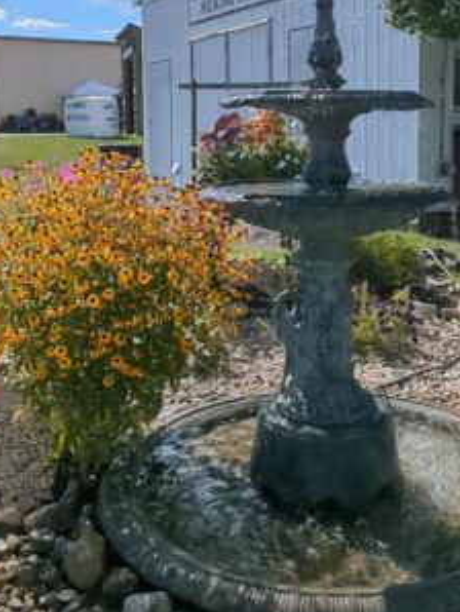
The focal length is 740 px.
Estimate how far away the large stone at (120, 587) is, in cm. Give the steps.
Edges: (102, 600), (134, 572)
Real span ≈ 13.2 cm
Apparent span = sqrt((134 - 102)^2 + (600 - 572)^2) = 43 px
Depth = focal length * real span / apparent span = 740 * 13.2 / 43 = 227.2 cm
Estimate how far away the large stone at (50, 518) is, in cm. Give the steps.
Edges: (28, 518), (75, 518)
Real span ≈ 17.3 cm
Apparent span = 75 - 28 = 47 px
Depth = focal length * real span / apparent span = 740 * 17.3 / 47 = 272.4 cm
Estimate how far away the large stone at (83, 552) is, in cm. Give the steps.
Edges: (83, 520), (83, 592)
Real span ≈ 23.9 cm
Apparent span = 592 - 520 = 72 px
Depth = focal length * real span / apparent span = 740 * 23.9 / 72 = 245.6 cm
